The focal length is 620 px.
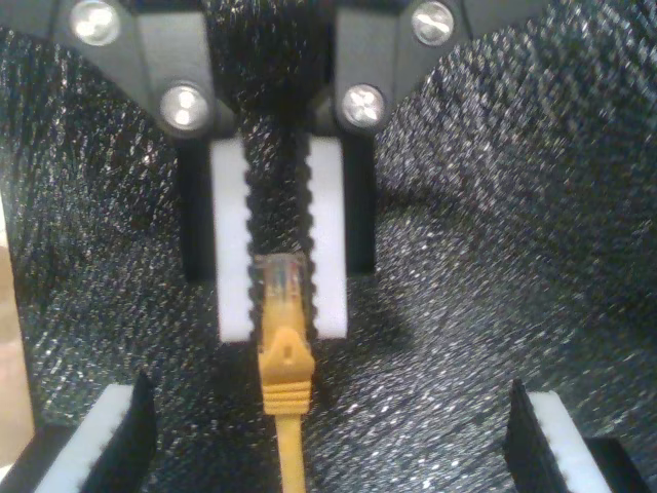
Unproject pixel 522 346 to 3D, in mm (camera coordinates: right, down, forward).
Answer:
(116, 64, 391)

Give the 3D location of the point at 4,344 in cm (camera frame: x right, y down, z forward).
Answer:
(-21.5, 6.5, 40.9)

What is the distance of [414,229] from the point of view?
399 millimetres

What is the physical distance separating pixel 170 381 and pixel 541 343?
9.16 inches

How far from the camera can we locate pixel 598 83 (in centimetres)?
40.4

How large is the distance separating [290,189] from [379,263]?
0.075 metres

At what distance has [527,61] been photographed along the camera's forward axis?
404 millimetres

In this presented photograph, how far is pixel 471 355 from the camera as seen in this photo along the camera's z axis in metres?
0.391

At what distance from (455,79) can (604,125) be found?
9.9cm

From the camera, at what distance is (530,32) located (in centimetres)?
40.5

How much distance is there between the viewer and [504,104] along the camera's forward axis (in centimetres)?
40.4

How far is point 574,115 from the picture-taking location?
40.3 cm

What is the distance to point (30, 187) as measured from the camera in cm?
40.7

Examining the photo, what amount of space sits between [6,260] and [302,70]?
22.7 cm
